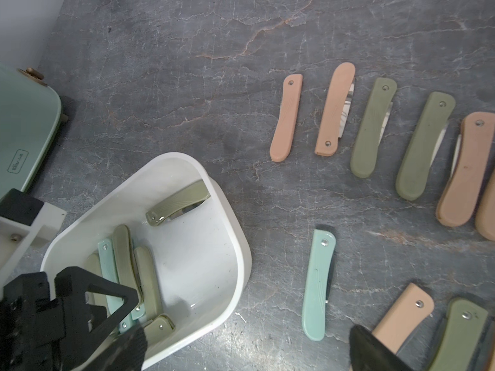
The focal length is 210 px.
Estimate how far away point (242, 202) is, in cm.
25.7
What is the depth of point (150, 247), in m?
0.28
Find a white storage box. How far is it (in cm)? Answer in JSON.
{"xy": [198, 246], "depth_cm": 26.4}
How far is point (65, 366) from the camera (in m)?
0.14
